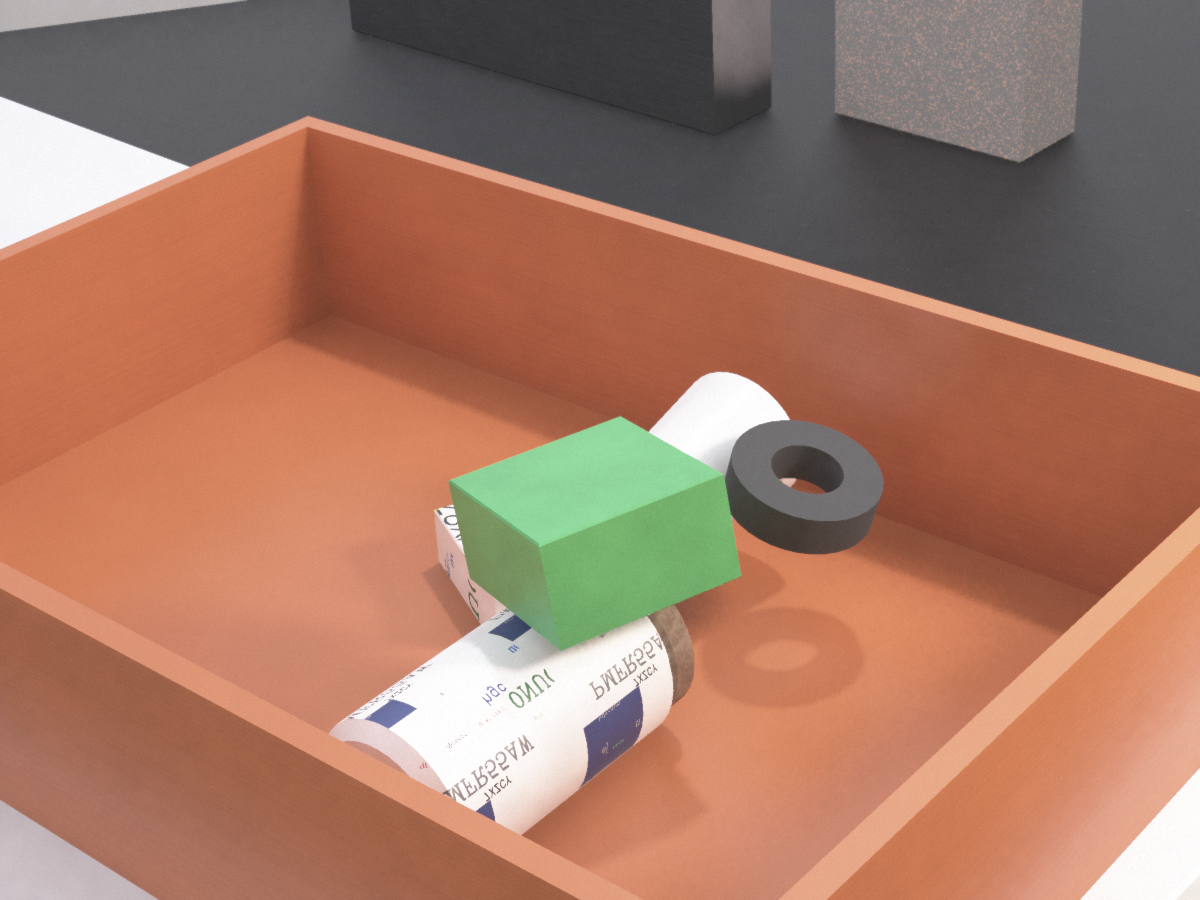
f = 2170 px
Between point (870, 614) and point (467, 774), the one that comes first in depth is point (467, 774).
In this image, the depth of point (496, 454) is roughly 1116 mm.
Behind point (221, 813), at a greater camera distance, sits point (33, 542), by 288 mm.
The box located at (595, 530) appears at a camera distance of 814 mm.
The actual distance between the jar located at (525, 712) and the box located at (595, 530) is close to 74 mm.
Measured point to point, point (578, 267) and point (467, 774) are 383 mm apart.
The camera depth at point (578, 267) is 1111 mm.
Along the camera's viewing axis, the jar located at (525, 712) is 819 mm out.
